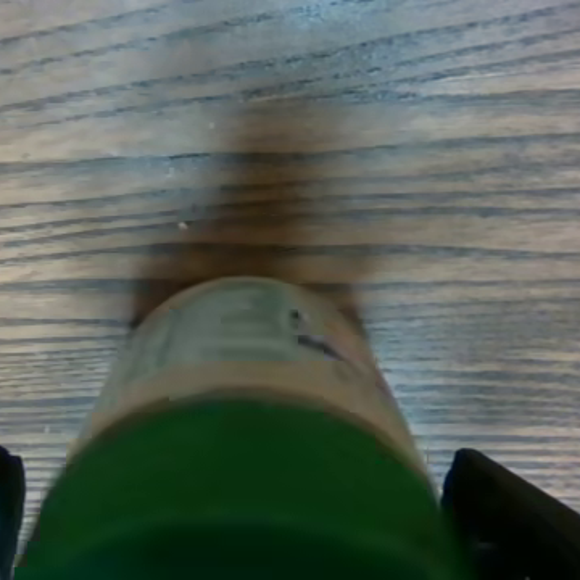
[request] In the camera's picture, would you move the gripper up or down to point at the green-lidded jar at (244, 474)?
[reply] Up.
